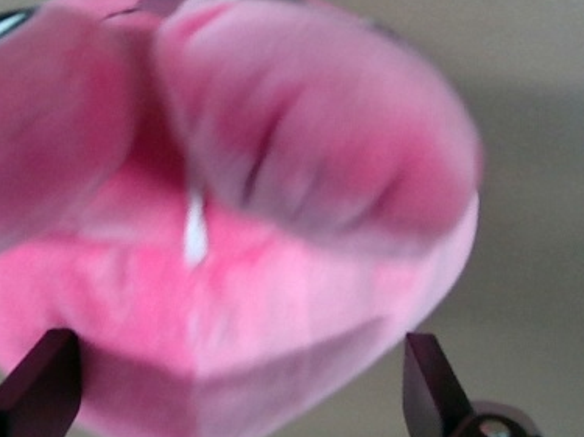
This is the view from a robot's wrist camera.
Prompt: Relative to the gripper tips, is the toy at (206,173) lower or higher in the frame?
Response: higher

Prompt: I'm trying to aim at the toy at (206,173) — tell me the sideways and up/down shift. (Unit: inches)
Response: left: 0 inches and up: 2 inches

